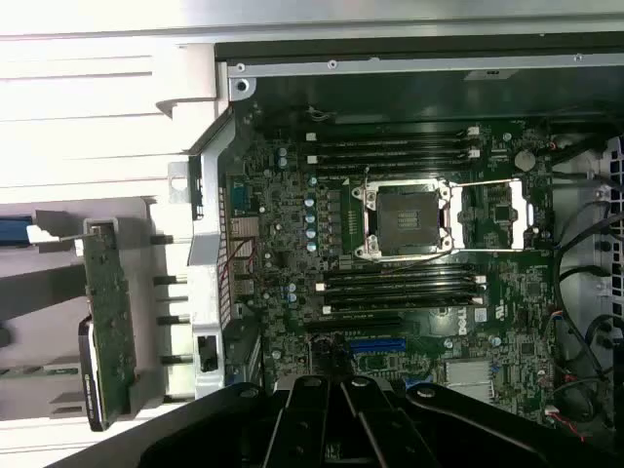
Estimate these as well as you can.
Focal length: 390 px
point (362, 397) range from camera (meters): 0.101
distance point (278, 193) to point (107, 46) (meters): 0.218
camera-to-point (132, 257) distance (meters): 0.369
